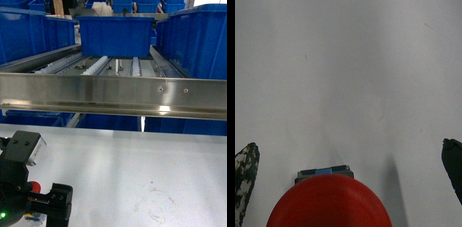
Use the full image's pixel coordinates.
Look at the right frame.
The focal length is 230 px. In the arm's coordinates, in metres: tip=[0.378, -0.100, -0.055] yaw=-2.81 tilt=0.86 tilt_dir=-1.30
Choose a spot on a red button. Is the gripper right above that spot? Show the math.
Red button: at (329, 202)
Spot straight below the gripper: (346, 154)
Gap right in the image ≈ -0.012 m
Gap up in the image ≈ -0.019 m
Image right, in the arm's axes = (cos(yaw), sin(yaw)) = (cos(-2.81), sin(-2.81)) = (-0.946, -0.326)
Image up, in the arm's axes = (-sin(yaw), cos(yaw)) = (0.326, -0.946)
Move = gap right × image right + gap up × image up = -0.012 × (-0.946, -0.326) + (-0.019) × (0.326, -0.946) = (0.005, 0.022) m
Goal = tip + move = (0.378, -0.100) + (0.005, 0.022) = (0.383, -0.078) m
Distance to move = √(0.005² + 0.022²) = 0.023 m
Lined up (within 0.02 m)? 0.023 ≥ 0.02, so no
